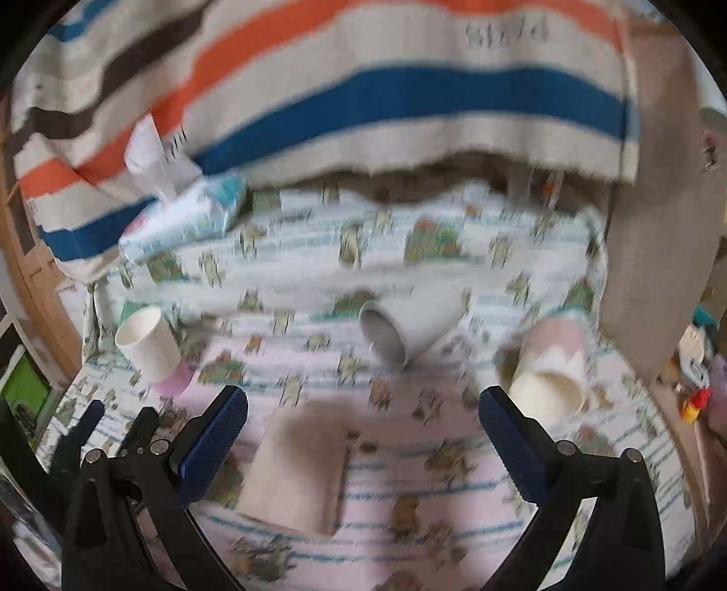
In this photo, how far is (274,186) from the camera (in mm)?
407

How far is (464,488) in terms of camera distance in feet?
0.651

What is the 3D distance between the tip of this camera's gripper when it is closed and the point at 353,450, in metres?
0.156

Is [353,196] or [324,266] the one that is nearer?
[324,266]

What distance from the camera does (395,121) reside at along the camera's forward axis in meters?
0.226

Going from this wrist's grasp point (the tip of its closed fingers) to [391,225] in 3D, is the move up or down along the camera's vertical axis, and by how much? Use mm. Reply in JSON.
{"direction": "up", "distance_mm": 134}

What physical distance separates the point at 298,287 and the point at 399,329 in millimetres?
154

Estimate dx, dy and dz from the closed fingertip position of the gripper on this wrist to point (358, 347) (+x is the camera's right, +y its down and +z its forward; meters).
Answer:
(-0.007, 0.016, 0.231)

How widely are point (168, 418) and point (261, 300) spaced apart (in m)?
0.212

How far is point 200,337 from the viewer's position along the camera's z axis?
39.7 cm

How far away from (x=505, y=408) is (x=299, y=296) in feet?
1.051

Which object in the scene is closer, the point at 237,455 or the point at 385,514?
the point at 385,514

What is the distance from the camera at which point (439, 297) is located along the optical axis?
318 mm

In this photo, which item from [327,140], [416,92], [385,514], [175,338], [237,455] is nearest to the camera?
[385,514]

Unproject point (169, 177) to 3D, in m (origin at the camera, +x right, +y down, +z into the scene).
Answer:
(-0.274, -0.183, 0.293)

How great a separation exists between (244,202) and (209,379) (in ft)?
0.889

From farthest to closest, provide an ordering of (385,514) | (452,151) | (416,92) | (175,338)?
(175,338)
(452,151)
(416,92)
(385,514)

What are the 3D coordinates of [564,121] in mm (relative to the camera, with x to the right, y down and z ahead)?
(207, -191, 183)

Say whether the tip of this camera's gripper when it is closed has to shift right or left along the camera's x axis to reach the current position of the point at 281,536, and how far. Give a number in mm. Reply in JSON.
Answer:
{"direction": "left", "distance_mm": 73}

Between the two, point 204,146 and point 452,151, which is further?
point 204,146

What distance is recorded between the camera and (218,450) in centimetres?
7.7

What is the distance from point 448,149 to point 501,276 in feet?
0.635

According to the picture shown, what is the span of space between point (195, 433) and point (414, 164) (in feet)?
0.923

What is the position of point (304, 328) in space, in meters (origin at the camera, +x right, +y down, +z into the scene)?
(-0.085, 0.031, 0.395)

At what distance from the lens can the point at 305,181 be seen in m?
0.420

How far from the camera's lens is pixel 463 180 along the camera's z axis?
392 mm

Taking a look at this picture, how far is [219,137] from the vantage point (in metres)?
0.305
